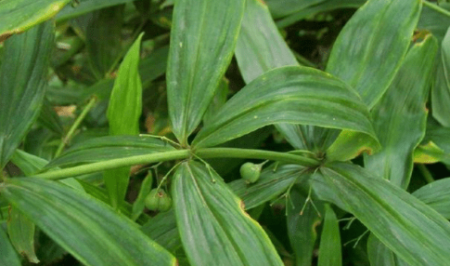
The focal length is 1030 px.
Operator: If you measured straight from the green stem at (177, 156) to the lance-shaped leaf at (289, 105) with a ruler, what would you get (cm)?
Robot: 4.0
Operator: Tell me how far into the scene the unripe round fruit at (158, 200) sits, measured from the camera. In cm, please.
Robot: 35.0
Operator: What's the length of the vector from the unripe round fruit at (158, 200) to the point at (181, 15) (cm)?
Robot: 6.4
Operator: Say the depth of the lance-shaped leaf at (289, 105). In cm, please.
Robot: 33.4
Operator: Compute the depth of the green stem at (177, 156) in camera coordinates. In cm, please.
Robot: 33.5
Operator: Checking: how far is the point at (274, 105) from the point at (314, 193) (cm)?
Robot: 5.3
